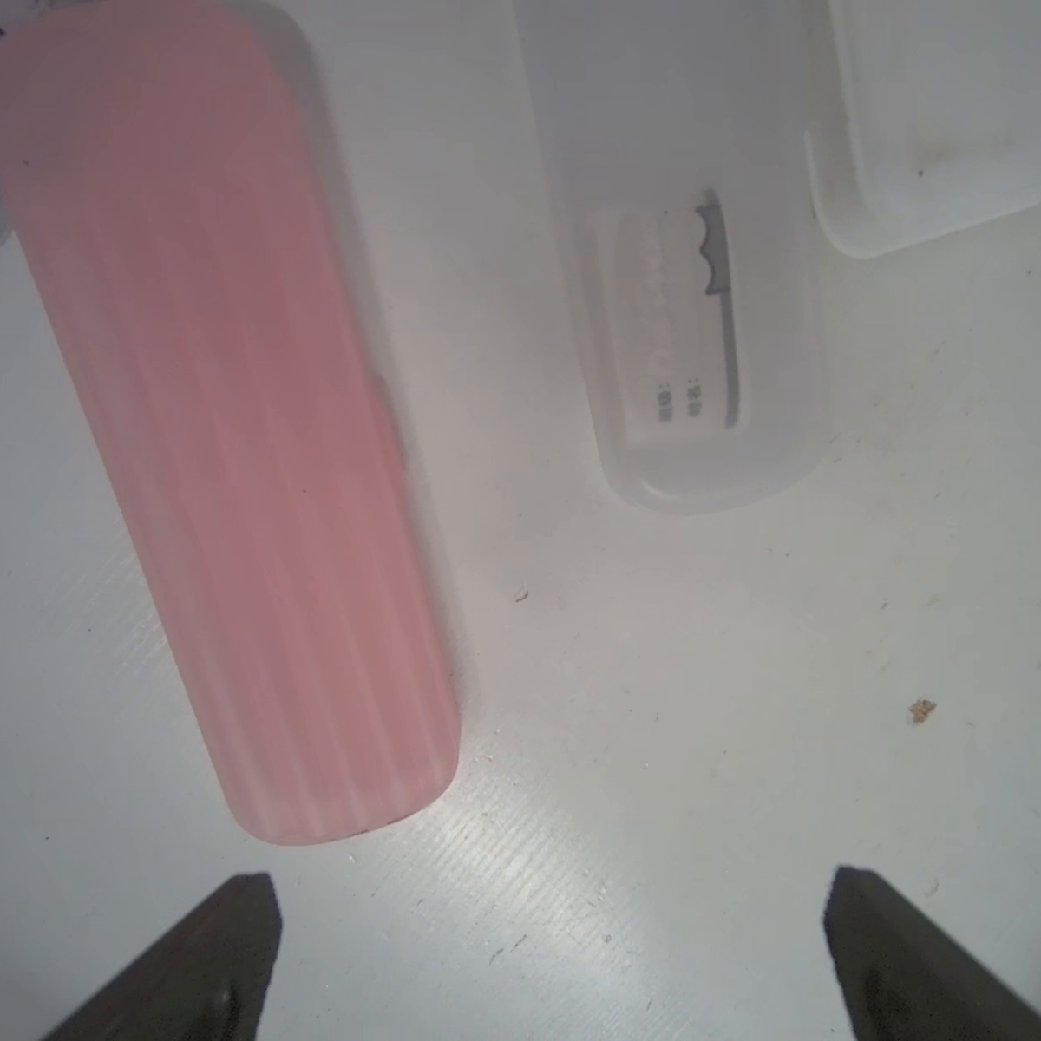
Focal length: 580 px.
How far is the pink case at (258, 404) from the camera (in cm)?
18.4
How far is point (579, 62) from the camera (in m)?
0.184
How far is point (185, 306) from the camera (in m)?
0.181
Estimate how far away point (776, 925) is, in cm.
24.0
